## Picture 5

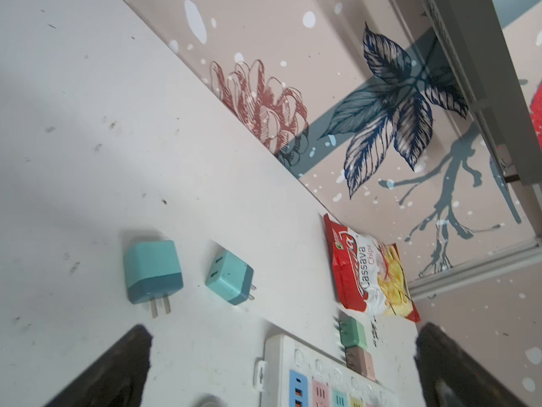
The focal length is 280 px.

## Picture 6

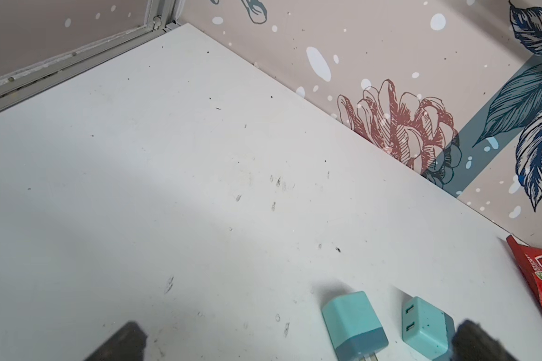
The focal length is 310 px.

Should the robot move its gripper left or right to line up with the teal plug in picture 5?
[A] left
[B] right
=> [A]
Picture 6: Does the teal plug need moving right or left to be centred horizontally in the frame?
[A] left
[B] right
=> [A]
